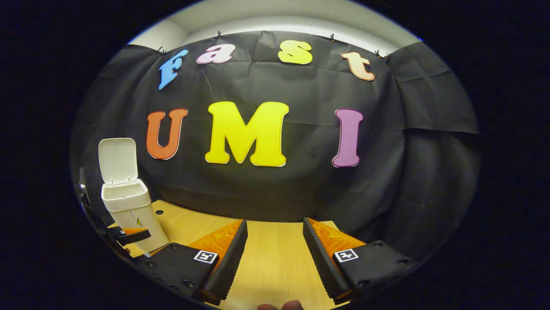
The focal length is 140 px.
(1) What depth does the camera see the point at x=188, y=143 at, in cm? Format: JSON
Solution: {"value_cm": 56.3}
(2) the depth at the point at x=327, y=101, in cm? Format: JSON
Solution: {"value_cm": 55.2}
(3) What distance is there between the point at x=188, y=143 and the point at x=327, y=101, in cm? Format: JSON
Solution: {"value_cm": 69.5}
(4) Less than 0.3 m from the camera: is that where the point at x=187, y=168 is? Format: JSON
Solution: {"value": false}
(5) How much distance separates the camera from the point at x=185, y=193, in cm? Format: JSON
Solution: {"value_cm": 59.9}
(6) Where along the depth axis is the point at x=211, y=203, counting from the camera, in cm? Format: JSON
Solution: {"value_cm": 61.9}
